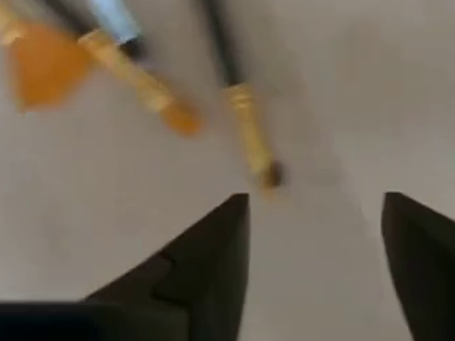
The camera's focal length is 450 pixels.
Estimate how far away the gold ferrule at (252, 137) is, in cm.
14.7
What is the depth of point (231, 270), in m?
0.082
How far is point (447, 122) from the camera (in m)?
0.137
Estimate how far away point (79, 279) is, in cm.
16.8
